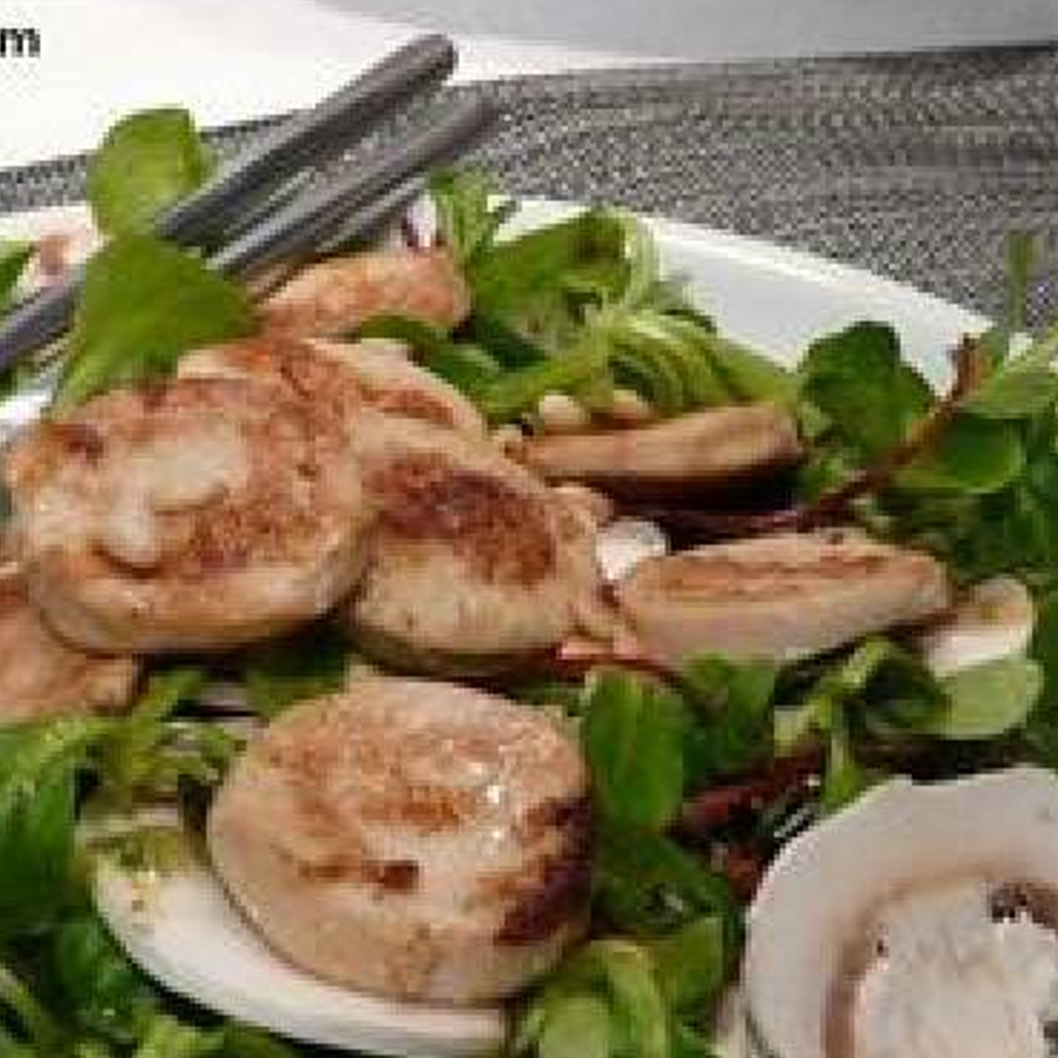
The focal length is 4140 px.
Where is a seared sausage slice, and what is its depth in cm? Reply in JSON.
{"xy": [411, 838], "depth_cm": 52.4}
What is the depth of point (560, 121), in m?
0.91
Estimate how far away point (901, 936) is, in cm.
53.3
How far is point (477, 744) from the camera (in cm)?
53.6
